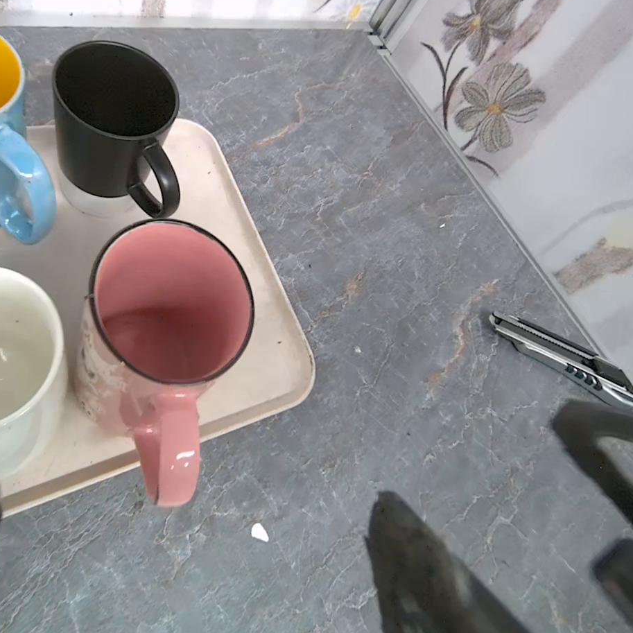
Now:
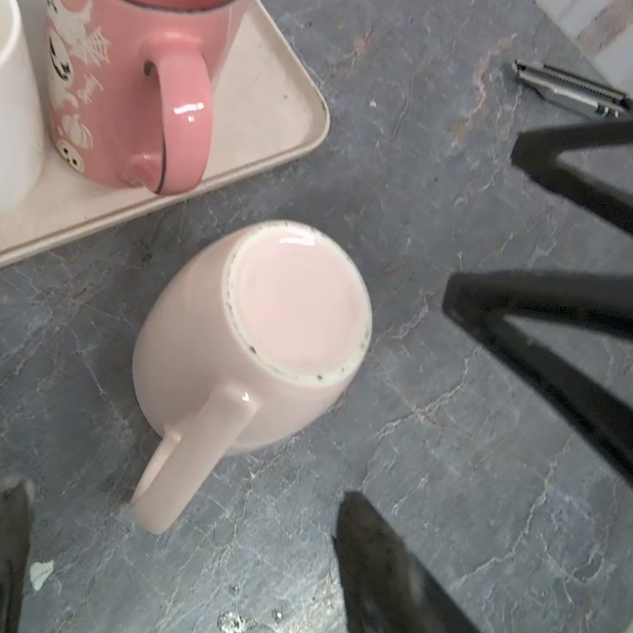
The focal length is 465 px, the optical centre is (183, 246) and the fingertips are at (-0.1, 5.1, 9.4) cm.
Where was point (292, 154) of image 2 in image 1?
[279, 409]
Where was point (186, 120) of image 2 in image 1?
[180, 464]
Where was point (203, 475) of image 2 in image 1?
out of view
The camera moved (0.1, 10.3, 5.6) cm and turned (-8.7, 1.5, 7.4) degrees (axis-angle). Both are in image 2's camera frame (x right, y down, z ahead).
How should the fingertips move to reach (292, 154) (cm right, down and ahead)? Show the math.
Same point in image 1: (279, 409)
Lens distortion: small, but non-square pixels can throw off triangulation
Estimated depth ≈ 29.1 cm
Right of the camera ≈ 6.8 cm
Down from the camera ≈ -5.3 cm
From the fingertips = (right, down, depth) - fingertips = (6.8, -5.3, 29.1) - (-0.1, 5.1, 9.4) = (6.9, -10.4, 19.7) cm
Would closing now pinch that exact spot? no
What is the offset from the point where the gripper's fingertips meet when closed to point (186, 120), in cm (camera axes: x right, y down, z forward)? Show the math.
Same point in image 1: (180, 464)
Lens distortion: small, but non-square pixels can throw off triangulation
Estimated depth ≈ 16.0 cm
Right of the camera ≈ 0.1 cm
Down from the camera ≈ -4.1 cm
From the fingertips = (right, down, depth) - fingertips = (0.1, -4.1, 16.0) - (-0.1, 5.1, 9.4) = (0.2, -9.2, 6.6) cm
Would closing now pinch that exact spot? no
